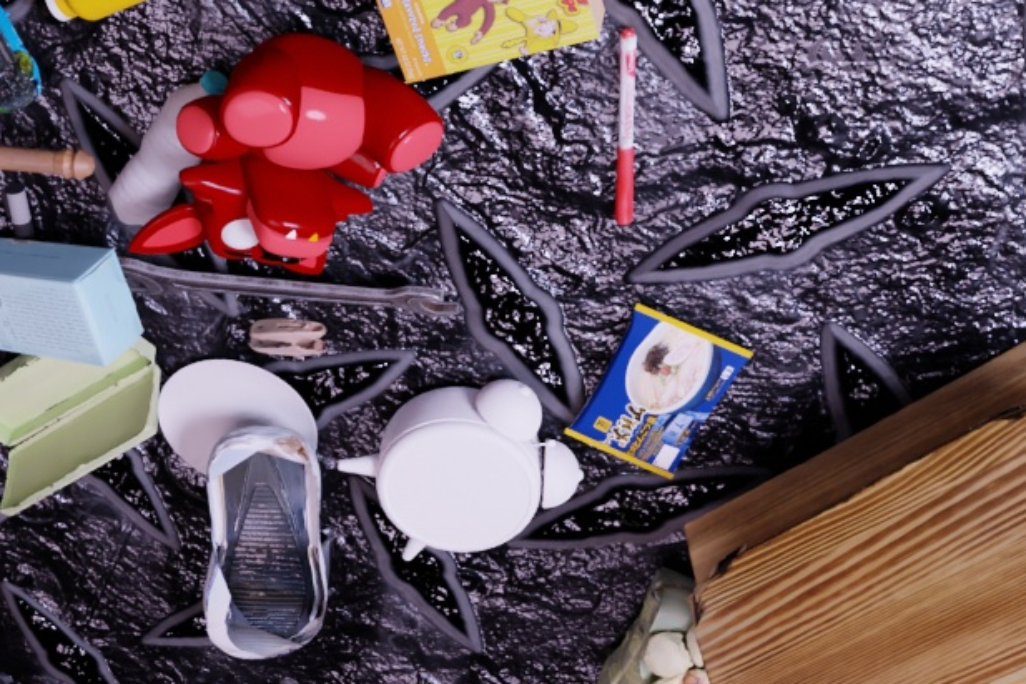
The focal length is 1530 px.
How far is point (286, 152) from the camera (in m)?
0.970
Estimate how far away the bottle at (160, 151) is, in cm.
108.1
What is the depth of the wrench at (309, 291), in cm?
113.5
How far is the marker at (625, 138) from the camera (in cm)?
100.2
